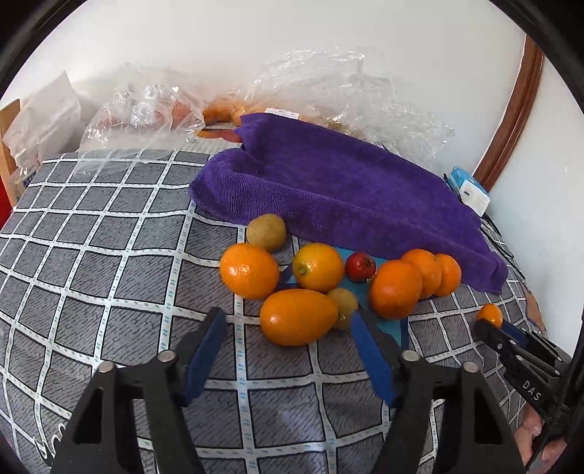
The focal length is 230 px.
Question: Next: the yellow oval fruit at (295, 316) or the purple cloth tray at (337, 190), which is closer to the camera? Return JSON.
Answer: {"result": "yellow oval fruit"}

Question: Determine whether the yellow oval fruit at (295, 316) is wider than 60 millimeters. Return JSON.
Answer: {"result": false}

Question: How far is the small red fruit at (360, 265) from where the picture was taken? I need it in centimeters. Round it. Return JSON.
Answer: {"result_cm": 15}

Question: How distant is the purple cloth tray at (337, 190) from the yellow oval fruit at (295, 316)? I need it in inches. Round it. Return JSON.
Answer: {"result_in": 7}

